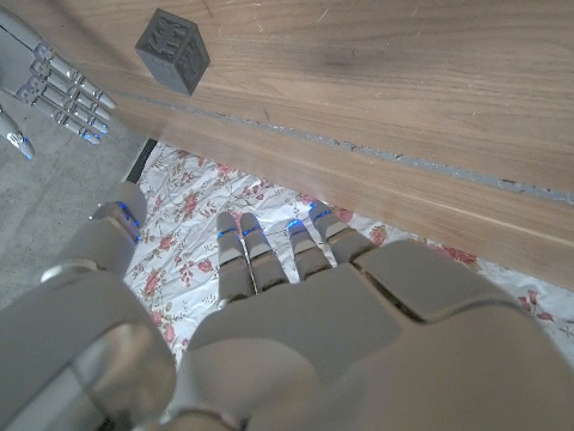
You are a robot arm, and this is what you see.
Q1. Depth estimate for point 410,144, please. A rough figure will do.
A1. 12 inches

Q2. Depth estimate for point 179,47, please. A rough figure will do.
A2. 11 inches

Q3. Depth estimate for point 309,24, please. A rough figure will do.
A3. 9 inches

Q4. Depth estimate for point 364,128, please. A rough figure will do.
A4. 13 inches

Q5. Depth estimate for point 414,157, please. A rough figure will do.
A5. 13 inches

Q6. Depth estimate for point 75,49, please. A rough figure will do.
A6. 21 inches

